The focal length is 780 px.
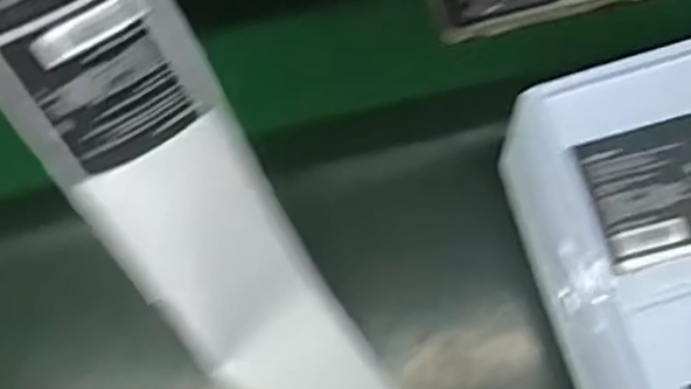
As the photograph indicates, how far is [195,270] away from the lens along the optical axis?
44.7 centimetres

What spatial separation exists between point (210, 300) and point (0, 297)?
0.323 metres

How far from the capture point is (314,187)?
712 millimetres

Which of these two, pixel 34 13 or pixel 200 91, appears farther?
pixel 200 91

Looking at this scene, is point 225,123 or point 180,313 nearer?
point 225,123

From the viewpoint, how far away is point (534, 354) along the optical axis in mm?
652

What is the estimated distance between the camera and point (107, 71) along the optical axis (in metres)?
0.373

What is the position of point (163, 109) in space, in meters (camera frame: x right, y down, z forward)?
(-0.091, -0.043, 0.395)

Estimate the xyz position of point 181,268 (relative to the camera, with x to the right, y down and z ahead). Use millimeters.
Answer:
(-92, 41, 444)

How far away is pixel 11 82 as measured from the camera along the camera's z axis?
371 mm

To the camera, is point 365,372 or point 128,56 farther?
point 365,372

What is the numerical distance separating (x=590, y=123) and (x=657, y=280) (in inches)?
4.46

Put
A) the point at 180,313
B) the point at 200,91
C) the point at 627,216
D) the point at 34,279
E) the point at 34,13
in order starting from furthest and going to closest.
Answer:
the point at 34,279
the point at 627,216
the point at 180,313
the point at 200,91
the point at 34,13

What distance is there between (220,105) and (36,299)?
368mm

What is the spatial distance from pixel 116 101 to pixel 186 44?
0.143 ft

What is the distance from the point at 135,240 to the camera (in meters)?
0.428

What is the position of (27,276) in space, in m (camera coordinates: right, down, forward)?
(-0.277, 0.071, 0.688)

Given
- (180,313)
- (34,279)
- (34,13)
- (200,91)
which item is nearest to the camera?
(34,13)

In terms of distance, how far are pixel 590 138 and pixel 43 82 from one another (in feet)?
1.135

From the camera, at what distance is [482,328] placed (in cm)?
65.9

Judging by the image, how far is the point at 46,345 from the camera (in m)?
0.680

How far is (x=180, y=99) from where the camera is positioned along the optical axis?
396mm

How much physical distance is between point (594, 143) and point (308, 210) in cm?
27.9
